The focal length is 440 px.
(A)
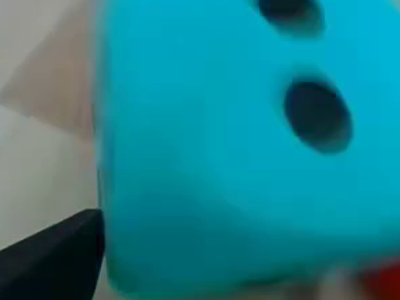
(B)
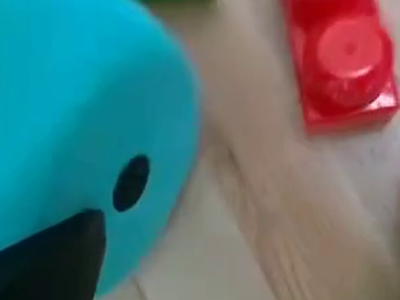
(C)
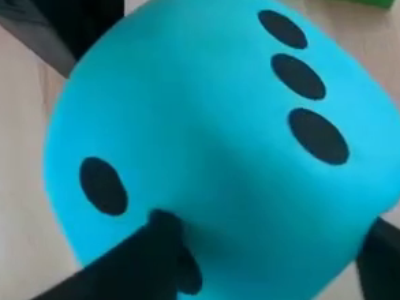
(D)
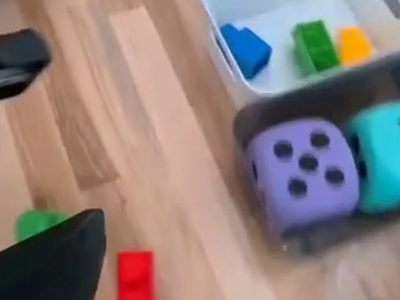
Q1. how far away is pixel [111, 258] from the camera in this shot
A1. About 0.407 meters.

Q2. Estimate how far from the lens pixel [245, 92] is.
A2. About 0.404 meters.

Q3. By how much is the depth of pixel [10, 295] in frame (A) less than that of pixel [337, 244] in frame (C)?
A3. 0.020 meters.

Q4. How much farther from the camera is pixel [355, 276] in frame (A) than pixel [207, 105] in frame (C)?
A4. 0.055 meters.

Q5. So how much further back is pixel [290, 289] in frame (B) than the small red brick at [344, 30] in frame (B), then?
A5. About 0.027 meters.

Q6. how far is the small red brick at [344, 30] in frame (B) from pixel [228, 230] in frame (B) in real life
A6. About 0.081 meters.

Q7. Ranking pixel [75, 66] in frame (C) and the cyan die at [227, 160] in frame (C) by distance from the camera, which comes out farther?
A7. Pixel [75, 66] in frame (C).

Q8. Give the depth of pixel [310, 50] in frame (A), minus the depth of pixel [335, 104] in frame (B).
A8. -0.048 meters.

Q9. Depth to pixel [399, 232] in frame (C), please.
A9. About 0.090 meters.

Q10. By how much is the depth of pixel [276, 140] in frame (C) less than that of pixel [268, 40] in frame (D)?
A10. 0.393 meters.

